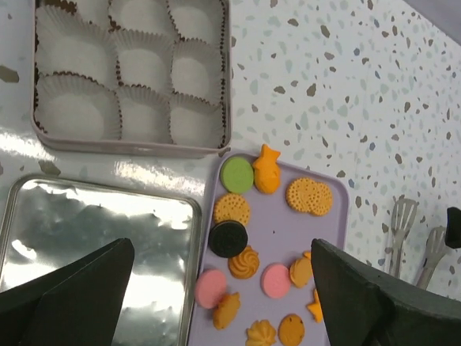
TCP to the round chip cookie at (231,207) along tool axis - 0.150 m
the pink round at (275,280) left/right from fingers - right 0.058 m
hand lateral shift for the lilac tray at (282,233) - right 0.070 m
the lilac tray depth along approach from the fingertips - 0.154 m
TCP to the pink round at (275,280) along tool axis - 0.098 m
